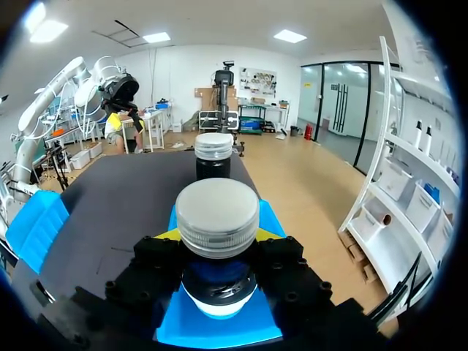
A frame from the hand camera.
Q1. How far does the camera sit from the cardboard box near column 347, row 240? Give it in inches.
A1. ~37.0 inches

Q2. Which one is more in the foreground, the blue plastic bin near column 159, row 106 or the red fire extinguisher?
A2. the blue plastic bin

